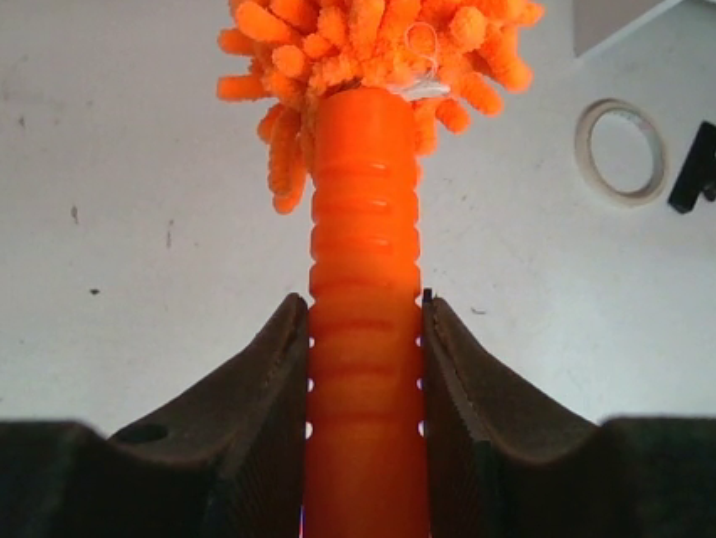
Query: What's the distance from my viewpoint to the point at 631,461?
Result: 3.8 cm
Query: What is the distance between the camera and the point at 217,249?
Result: 42.3 cm
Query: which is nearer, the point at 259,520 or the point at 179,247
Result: the point at 259,520
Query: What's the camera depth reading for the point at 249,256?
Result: 43.0 cm
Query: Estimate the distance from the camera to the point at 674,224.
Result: 56.3 cm
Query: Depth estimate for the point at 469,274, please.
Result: 48.5 cm
